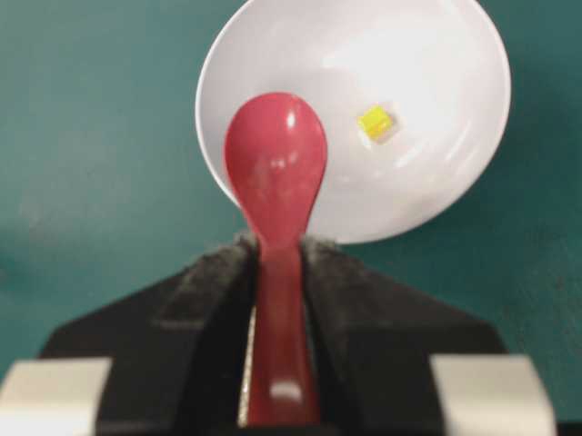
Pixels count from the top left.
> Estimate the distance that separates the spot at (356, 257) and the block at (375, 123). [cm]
Estimated: 7.5 cm.
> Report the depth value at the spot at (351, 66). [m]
Somewhere near 0.340 m.
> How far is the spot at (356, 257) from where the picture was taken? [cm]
Approximately 32.8 cm.
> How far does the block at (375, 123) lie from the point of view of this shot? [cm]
Looks like 32.3 cm.
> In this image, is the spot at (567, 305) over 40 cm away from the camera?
No
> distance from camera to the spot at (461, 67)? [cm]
30.2 cm, roughly.
